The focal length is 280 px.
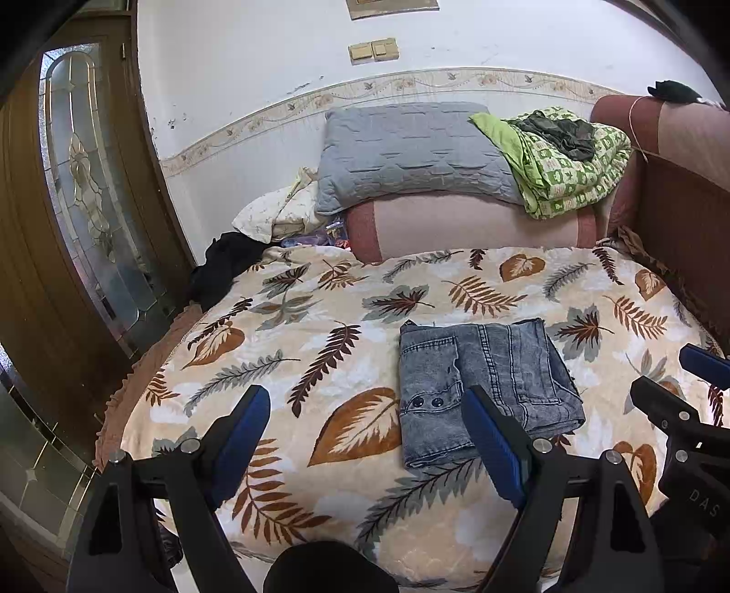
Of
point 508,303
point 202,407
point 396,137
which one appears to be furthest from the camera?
point 396,137

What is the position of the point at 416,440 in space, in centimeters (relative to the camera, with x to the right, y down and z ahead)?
(5.8, 13.9, 28.2)

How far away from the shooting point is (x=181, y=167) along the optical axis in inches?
39.48

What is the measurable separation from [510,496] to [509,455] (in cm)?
1.3

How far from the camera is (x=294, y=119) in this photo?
85.3 cm

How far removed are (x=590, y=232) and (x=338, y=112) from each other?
2.984 feet

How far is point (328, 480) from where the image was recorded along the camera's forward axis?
29.5 centimetres

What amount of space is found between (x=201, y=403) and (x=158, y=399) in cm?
13.0

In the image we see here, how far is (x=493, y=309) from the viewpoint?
1.666 ft

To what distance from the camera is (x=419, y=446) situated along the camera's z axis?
0.894 ft

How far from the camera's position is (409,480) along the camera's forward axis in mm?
280

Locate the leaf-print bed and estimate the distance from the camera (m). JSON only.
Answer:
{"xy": [320, 319], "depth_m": 0.583}

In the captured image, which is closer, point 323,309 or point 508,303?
point 508,303

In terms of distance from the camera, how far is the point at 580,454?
0.237 m

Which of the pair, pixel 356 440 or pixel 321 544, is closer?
pixel 321 544

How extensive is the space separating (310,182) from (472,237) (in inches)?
21.71

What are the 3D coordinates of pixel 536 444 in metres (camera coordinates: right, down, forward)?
(0.055, 0.042, 0.070)

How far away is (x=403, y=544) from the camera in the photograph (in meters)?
0.223
